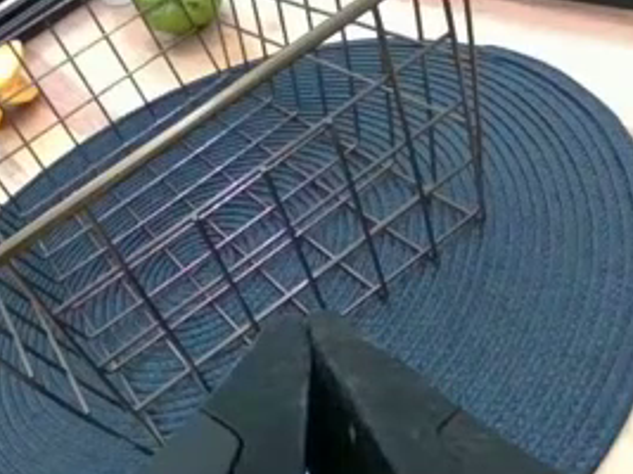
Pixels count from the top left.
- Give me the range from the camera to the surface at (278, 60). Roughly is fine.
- 214 millimeters
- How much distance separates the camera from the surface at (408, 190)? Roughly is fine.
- 346 millimeters
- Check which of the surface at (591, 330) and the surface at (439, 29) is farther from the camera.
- the surface at (439, 29)
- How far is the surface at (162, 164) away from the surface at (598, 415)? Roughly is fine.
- 273 millimeters
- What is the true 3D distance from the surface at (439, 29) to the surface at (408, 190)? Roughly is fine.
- 135 millimeters
